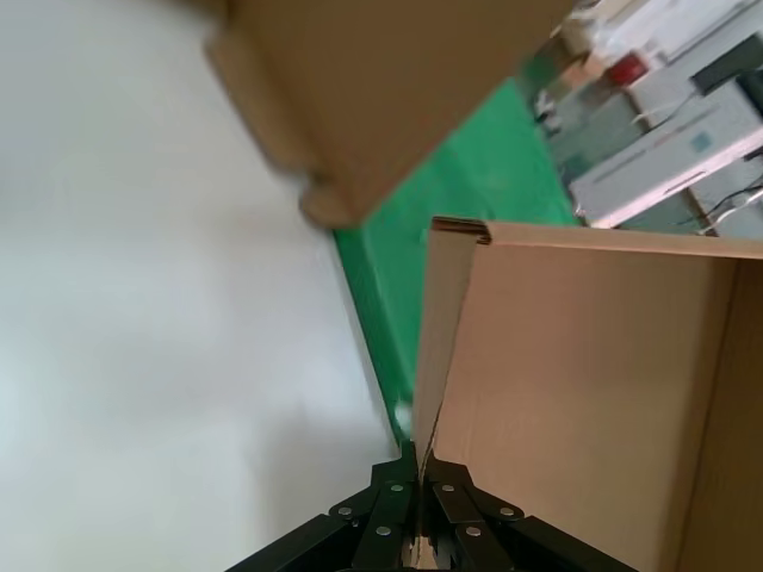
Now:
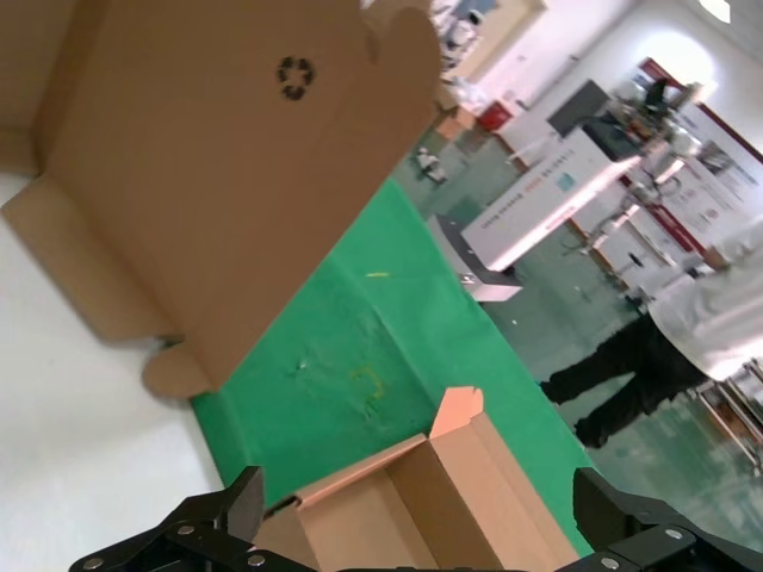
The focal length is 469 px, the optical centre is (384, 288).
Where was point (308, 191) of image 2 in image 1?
[481, 34]
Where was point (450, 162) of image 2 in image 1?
[568, 114]
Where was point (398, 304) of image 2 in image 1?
[511, 210]
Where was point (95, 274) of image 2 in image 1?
[270, 113]
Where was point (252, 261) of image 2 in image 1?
[414, 104]
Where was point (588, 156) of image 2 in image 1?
[735, 115]
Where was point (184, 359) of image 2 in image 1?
[334, 195]
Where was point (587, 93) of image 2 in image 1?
[746, 49]
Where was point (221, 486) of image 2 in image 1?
[352, 305]
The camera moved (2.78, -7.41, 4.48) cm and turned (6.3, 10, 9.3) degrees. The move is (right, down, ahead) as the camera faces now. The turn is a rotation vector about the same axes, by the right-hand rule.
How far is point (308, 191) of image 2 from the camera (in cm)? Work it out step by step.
Match in image 1: (481, 34)
Lens distortion: small
With the camera's turn undone = (481, 34) rotated by (-6.3, -10, -9.3) degrees = (360, 95)
Disparity in y = 95 - 191 = -96 px
Pixels from centre = 95 - 288 = -193 px
Depth = (focal length × move down - pixels from centre × move ahead) / disparity = (469 × (-7.41) - (-193) × 4.48) / (-96) = (-3475.29 - (-864.64)) / (-96) = -2610.65 / (-96) = 27.2 cm
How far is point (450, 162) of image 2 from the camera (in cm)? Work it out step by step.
Match in image 1: (568, 114)
Lens distortion: small
With the camera's turn undone = (568, 114) rotated by (-6.3, -10, -9.3) degrees = (451, 158)
Disparity in y = 158 - 162 = -4 px, too small to triangulate
Depth ≈ 447.1 cm
